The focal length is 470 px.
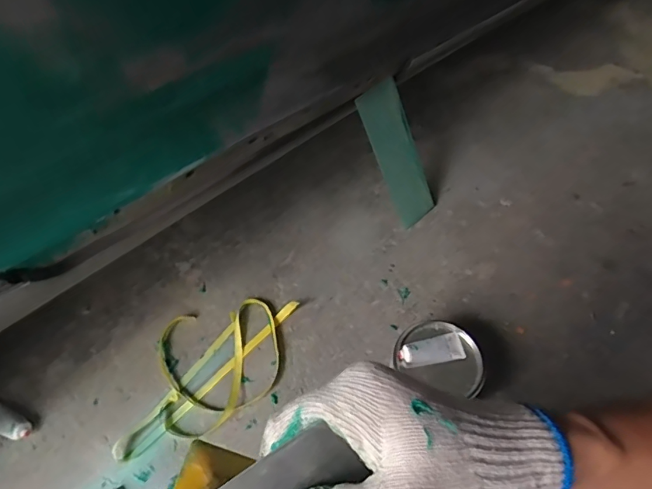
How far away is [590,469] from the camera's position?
0.705ft

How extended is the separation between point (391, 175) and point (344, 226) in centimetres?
16.2

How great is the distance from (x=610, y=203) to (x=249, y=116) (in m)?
0.849

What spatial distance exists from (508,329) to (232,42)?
68.9 cm

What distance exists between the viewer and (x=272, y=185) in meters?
1.046

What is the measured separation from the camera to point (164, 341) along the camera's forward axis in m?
0.871

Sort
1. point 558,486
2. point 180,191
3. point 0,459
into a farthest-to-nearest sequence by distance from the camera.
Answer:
point 0,459 > point 180,191 > point 558,486

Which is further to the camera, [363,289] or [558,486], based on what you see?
[363,289]

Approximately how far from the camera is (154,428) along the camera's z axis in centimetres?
78.3

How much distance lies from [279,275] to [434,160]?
1.434 ft

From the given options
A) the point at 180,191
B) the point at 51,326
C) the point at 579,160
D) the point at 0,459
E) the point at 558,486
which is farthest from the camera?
the point at 579,160

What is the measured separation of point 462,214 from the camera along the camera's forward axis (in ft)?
3.370

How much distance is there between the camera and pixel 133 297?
93.8 cm

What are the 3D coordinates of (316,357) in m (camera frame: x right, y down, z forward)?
(-0.018, 0.207, 0.849)

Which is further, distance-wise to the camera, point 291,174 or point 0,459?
point 291,174

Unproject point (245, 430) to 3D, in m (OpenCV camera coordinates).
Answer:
(-0.138, 0.318, 0.789)

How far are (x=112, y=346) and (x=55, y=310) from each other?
0.144 meters

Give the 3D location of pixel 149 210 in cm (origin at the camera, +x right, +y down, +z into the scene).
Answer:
(-25.8, -4.9, 68.0)

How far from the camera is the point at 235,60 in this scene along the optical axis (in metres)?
0.647

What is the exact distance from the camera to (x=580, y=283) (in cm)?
91.6

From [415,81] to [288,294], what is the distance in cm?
64.2

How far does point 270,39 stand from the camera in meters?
0.652

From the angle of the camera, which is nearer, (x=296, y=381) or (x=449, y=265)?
(x=296, y=381)
